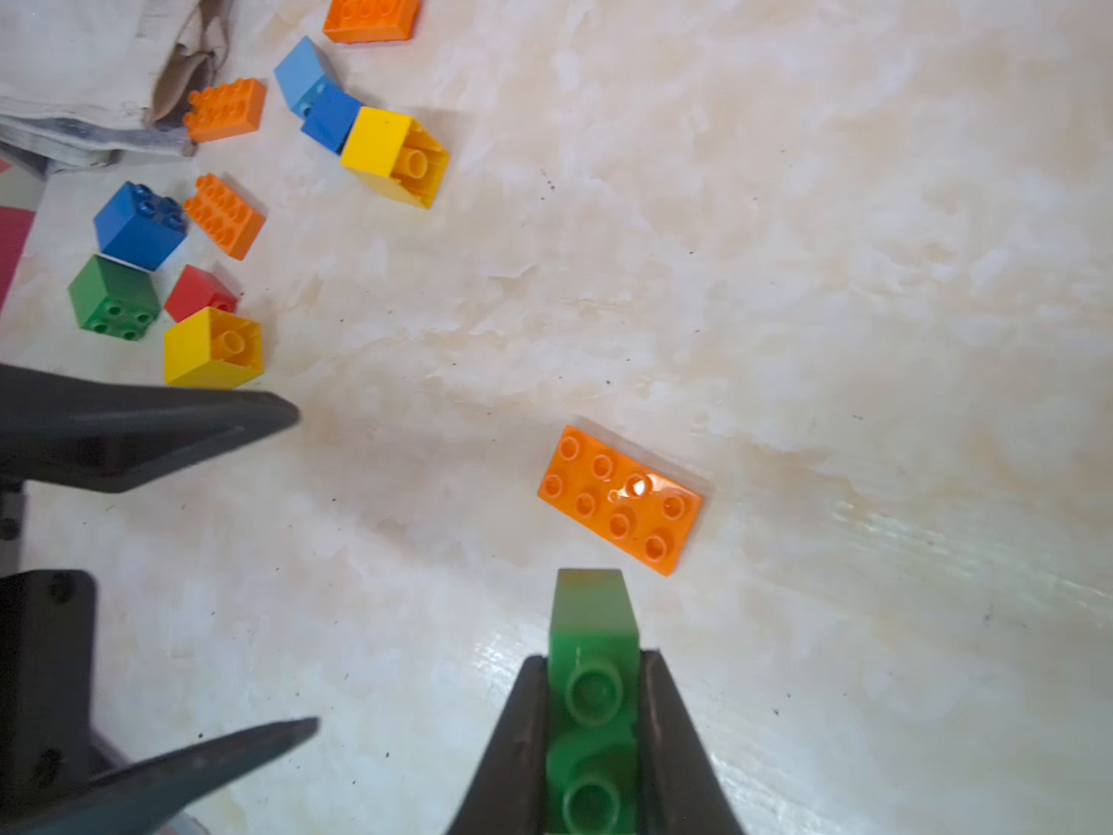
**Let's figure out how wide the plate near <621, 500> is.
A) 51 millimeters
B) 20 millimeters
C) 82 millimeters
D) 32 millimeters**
D) 32 millimeters

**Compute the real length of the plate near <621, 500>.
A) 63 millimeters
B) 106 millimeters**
A) 63 millimeters

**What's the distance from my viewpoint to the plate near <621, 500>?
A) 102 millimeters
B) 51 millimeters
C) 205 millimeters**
C) 205 millimeters

